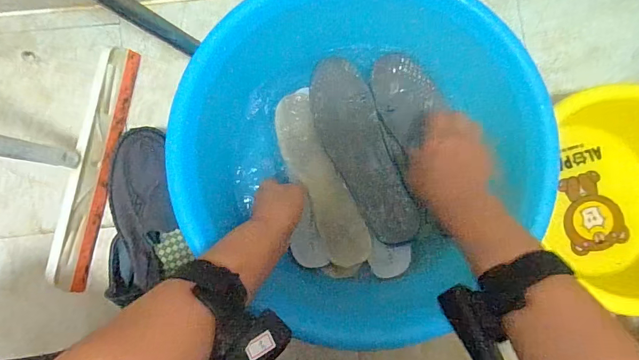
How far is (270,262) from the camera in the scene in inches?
14.28

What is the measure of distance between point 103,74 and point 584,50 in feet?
2.322

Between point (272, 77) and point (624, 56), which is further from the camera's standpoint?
point (624, 56)

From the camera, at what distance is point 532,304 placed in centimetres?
28.0

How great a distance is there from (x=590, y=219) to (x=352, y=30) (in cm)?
43.5

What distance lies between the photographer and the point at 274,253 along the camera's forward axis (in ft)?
1.215

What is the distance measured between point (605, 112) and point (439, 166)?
16.16 inches

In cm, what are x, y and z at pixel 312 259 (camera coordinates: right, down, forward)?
(-0.9, 10.5, 50.5)

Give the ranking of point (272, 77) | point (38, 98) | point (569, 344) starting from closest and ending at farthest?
point (569, 344) < point (272, 77) < point (38, 98)

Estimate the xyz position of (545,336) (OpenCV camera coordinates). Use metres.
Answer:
(0.158, 0.110, 0.266)

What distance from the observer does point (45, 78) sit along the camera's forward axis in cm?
55.8

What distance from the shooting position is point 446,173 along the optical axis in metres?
0.372

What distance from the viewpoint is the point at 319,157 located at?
20.53 inches

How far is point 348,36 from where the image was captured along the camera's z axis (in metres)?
0.498

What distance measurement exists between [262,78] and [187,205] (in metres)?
0.185

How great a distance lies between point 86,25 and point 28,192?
25.8 centimetres

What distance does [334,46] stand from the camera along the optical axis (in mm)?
502

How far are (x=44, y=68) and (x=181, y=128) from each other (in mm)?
312

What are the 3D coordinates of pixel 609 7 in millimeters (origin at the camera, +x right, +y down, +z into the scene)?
(453, -268, 592)

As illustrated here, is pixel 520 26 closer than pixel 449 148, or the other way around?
pixel 449 148

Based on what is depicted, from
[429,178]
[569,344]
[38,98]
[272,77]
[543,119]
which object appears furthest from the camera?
[38,98]

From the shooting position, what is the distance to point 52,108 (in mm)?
558

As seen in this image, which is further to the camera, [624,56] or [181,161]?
[624,56]
